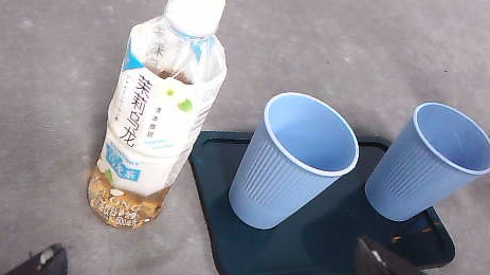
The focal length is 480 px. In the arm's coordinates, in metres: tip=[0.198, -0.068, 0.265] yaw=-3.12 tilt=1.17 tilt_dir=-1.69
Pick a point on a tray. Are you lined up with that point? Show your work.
Tray: at (311, 245)
Spot straight below the gripper: below the picture
Offset right in the picture ≈ 0.167 m
Offset up in the picture ≈ 0.177 m
Picture right, in the arm's axes = (cos(yaw), sin(yaw)) = (cos(-3.12), sin(-3.12)) = (-1.000, -0.022)
Picture up, in the arm's axes = (-sin(yaw), cos(yaw)) = (0.022, -1.000)
Move = offset right · picture right + offset up · picture up = 0.167 · (-1.000, -0.022) + 0.177 · (0.022, -1.000) = (-0.163, -0.181) m
Target = tip + move = (0.198, -0.068) + (-0.163, -0.181) = (0.035, -0.249) m
Length of the move = √((-0.163)² + (-0.181)²) = 0.244 m
Lined up (within 0.02 m)? 0.244 ≥ 0.02, so no
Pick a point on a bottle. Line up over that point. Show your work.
Bottle: at (173, 75)
Spot straight below the gripper: below the picture
Offset right in the picture ≈ -0.004 m
Offset up in the picture ≈ 0.154 m
Picture right, in the arm's axes = (cos(yaw), sin(yaw)) = (cos(-3.12), sin(-3.12)) = (-1.000, -0.022)
Picture up, in the arm's axes = (-sin(yaw), cos(yaw)) = (0.022, -1.000)
Move = offset right · picture right + offset up · picture up = -0.004 · (-1.000, -0.022) + 0.154 · (0.022, -1.000) = (0.007, -0.154) m
Target = tip + move = (0.198, -0.068) + (0.007, -0.154) = (0.205, -0.222) m
Length of the move = √(0.007² + (-0.154)²) = 0.154 m
Lined up before the move (within 0.02 m)? 0.154 ≥ 0.02, so no
